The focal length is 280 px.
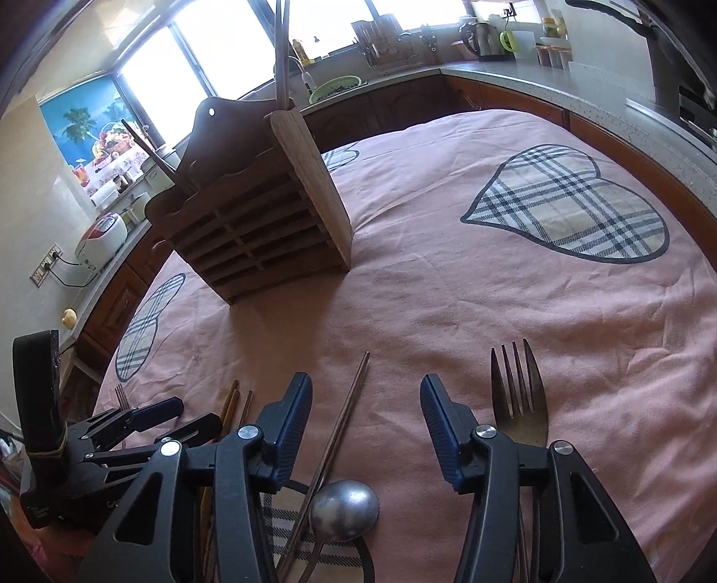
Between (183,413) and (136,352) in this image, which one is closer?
(183,413)

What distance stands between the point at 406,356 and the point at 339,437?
0.061 meters

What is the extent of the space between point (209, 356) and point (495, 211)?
11.38 inches

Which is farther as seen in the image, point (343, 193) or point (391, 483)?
point (343, 193)

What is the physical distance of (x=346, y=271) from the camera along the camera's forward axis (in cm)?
22.8

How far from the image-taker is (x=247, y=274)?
0.238m

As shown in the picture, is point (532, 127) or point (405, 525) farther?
point (532, 127)

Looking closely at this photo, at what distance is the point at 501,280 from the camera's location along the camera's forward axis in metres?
0.165

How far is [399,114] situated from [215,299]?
1.237 m

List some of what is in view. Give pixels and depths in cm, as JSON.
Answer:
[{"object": "steel spoon", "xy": [345, 509], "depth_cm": 10.7}, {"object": "dark chopstick", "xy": [345, 417], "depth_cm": 14.8}]

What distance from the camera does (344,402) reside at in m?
0.154

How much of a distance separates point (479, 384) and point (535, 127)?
0.396m

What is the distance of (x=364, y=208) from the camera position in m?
0.282

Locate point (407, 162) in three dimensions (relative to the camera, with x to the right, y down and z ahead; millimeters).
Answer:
(57, -190, 324)

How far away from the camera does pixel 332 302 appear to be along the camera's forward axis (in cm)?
21.0

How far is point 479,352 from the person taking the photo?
0.142 m

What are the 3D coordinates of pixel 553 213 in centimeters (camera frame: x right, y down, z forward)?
(15.6, -7.8, 17.9)

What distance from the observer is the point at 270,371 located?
189 millimetres
